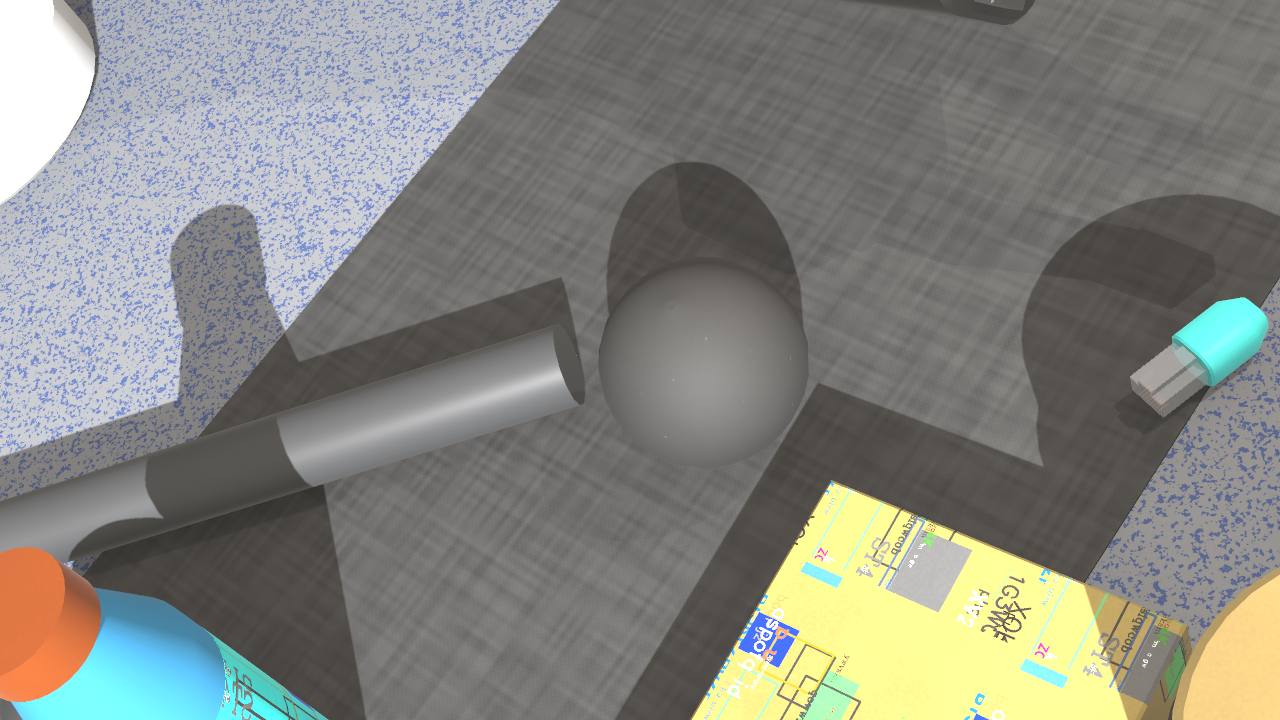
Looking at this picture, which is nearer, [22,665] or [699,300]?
[22,665]

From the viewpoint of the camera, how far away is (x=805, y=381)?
45.2 cm

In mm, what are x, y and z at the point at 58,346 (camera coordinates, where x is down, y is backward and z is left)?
(-5, -590, 202)

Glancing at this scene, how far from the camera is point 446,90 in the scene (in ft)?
1.944

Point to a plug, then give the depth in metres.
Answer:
(1201, 354), 0.428 metres

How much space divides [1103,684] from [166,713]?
8.10 inches

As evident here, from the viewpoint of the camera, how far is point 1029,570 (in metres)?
0.388

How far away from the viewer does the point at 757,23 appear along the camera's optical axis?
55.8cm

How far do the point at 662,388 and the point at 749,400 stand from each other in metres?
0.022

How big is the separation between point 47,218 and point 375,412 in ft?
0.682

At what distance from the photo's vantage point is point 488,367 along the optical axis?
1.597 ft

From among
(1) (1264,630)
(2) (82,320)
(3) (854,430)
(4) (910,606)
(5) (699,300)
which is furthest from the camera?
(2) (82,320)

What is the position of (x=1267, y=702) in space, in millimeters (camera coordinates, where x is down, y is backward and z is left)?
(57, -283, -105)

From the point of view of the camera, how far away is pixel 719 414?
43.4 cm

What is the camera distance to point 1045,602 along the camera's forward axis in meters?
0.383

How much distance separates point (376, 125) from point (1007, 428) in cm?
25.9

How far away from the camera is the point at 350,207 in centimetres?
57.8

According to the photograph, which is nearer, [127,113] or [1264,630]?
[1264,630]
